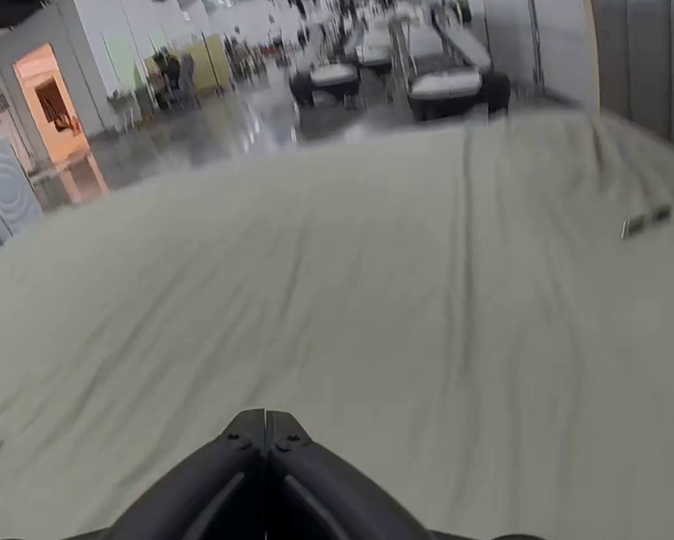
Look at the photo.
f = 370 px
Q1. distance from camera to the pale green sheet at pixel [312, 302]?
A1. 0.44 m

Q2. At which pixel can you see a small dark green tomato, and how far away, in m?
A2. no small dark green tomato visible

